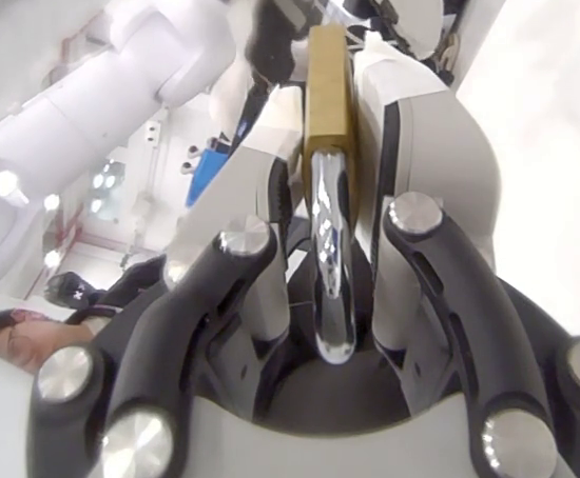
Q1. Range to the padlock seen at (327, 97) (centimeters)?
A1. 10.8 centimeters

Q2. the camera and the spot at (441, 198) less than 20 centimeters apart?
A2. Yes

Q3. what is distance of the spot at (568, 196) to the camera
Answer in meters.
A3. 0.331 meters

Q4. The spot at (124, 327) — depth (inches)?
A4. 3.5 inches

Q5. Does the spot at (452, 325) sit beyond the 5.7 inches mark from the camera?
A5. No

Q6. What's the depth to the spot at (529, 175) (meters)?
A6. 0.384 meters

